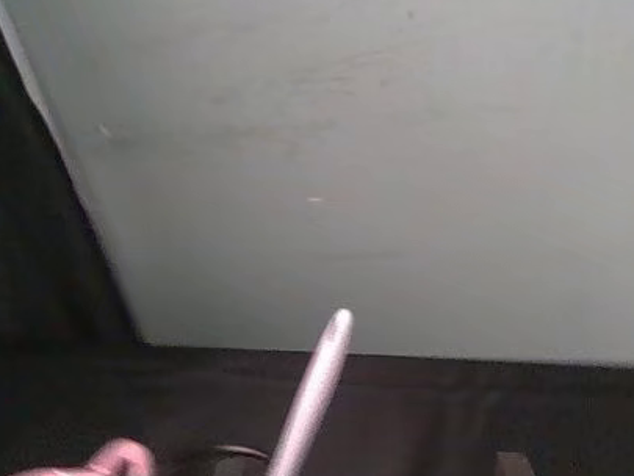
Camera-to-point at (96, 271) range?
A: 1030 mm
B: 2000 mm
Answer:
A
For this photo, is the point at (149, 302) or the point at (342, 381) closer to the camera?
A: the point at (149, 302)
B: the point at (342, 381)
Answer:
B
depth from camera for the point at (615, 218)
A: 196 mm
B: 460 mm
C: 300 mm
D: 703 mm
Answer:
D
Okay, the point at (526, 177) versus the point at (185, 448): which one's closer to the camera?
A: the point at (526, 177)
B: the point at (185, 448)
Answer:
B
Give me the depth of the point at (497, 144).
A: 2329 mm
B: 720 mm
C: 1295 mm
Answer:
B
